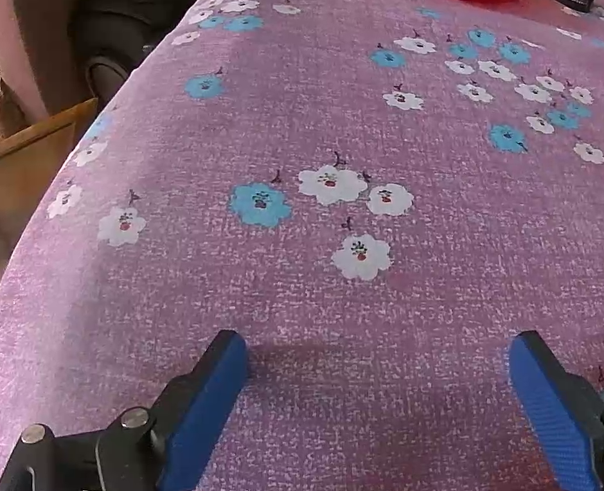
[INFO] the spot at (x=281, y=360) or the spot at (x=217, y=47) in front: The spot at (x=281, y=360)
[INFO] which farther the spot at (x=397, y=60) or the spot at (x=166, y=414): The spot at (x=397, y=60)
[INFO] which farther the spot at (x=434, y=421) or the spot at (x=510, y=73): The spot at (x=510, y=73)
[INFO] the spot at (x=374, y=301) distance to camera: 131 millimetres
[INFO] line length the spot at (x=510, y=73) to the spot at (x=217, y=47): 193 millimetres
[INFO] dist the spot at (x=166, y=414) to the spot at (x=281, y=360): 48 millimetres
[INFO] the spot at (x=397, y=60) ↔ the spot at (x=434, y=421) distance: 207 millimetres
